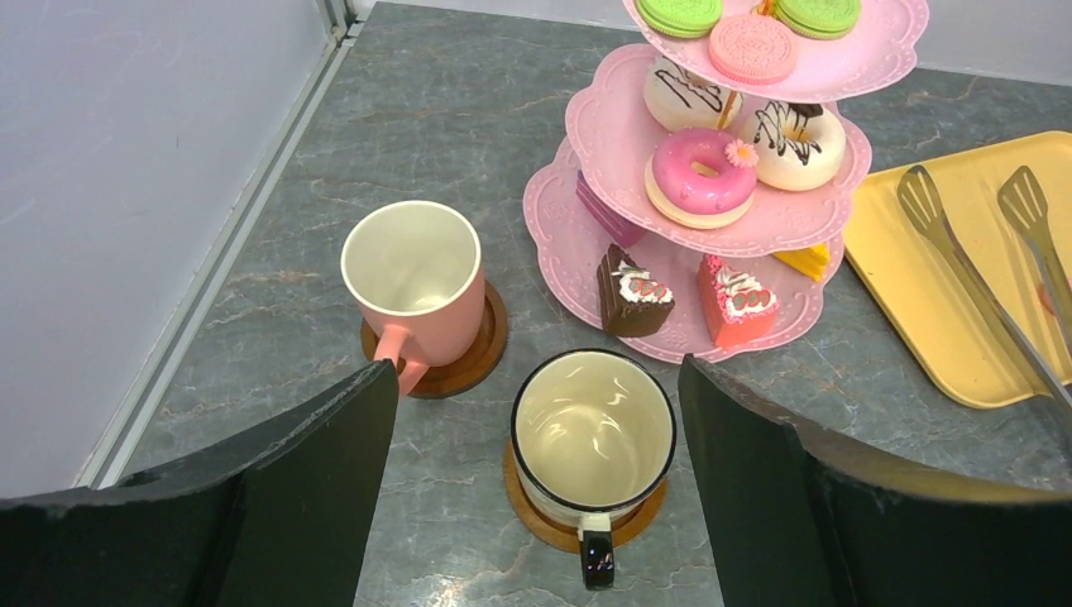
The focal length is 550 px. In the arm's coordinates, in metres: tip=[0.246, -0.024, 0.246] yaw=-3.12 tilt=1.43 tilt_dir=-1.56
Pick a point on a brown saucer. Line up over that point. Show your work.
Brown saucer: pixel (556, 534)
Going straight down, the gripper lands at: (532, 500)
Gap right in the image ≈ 0.016 m
Gap up in the image ≈ -0.006 m
Image right, in the arm's axes = (cos(yaw), sin(yaw)) = (cos(-3.12), sin(-3.12)) = (-1.000, -0.022)
Image up, in the arm's axes = (-sin(yaw), cos(yaw)) = (0.022, -1.000)
Move = gap right × image right + gap up × image up = 0.016 × (-1.000, -0.022) + (-0.006) × (0.022, -1.000) = (-0.016, 0.006) m
Goal = tip + move = (0.246, -0.024) + (-0.016, 0.006) = (0.230, -0.018) m
Distance to move = √((-0.016)² + 0.006²) = 0.017 m
Lined up to begin with (within 0.02 m)? 0.017 < 0.02, so yes
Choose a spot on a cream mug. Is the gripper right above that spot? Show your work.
Cream mug: pixel (593, 426)
Going straight down, the gripper lands at: (532, 500)
Gap right in the image ≈ 0.041 m
Gap up in the image ≈ 0.062 m
Image right, in the arm's axes = (cos(yaw), sin(yaw)) = (cos(-3.12), sin(-3.12)) = (-1.000, -0.022)
Image up, in the arm's axes = (-sin(yaw), cos(yaw)) = (0.022, -1.000)
Move = gap right × image right + gap up × image up = 0.041 × (-1.000, -0.022) + 0.062 × (0.022, -1.000) = (-0.040, -0.063) m
Goal = tip + move = (0.246, -0.024) + (-0.040, -0.063) = (0.206, -0.087) m
Distance to move = √((-0.040)² + (-0.063)²) = 0.075 m
Lined up (within 0.02 m)? 0.075 ≥ 0.02, so no
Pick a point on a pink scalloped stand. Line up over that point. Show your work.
Pink scalloped stand: pixel (570, 239)
Going straight down, the gripper lands at: (532, 500)
Gap right in the image ≈ 0.031 m
Gap up in the image ≈ 0.225 m
Image right, in the arm's axes = (cos(yaw), sin(yaw)) = (cos(-3.12), sin(-3.12)) = (-1.000, -0.022)
Image up, in the arm's axes = (-sin(yaw), cos(yaw)) = (0.022, -1.000)
Move = gap right × image right + gap up × image up = 0.031 × (-1.000, -0.022) + 0.225 × (0.022, -1.000) = (-0.026, -0.226) m
Goal = tip + move = (0.246, -0.024) + (-0.026, -0.226) = (0.220, -0.250) m
Distance to move = √((-0.026)² + (-0.226)²) = 0.227 m
Lined up to begin with (within 0.02 m)? 0.227 ≥ 0.02, so no
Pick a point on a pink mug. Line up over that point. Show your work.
Pink mug: pixel (411, 249)
Going straight down, the gripper lands at: (532, 500)
Gap right in the image ≈ -0.083 m
Gap up in the image ≈ 0.165 m
Image right, in the arm's axes = (cos(yaw), sin(yaw)) = (cos(-3.12), sin(-3.12)) = (-1.000, -0.022)
Image up, in the arm's axes = (-sin(yaw), cos(yaw)) = (0.022, -1.000)
Move = gap right × image right + gap up × image up = -0.083 × (-1.000, -0.022) + 0.165 × (0.022, -1.000) = (0.087, -0.163) m
Goal = tip + move = (0.246, -0.024) + (0.087, -0.163) = (0.333, -0.187) m
Distance to move = √(0.087² + (-0.163)²) = 0.185 m
Lined up to begin with (within 0.02 m)? 0.185 ≥ 0.02, so no
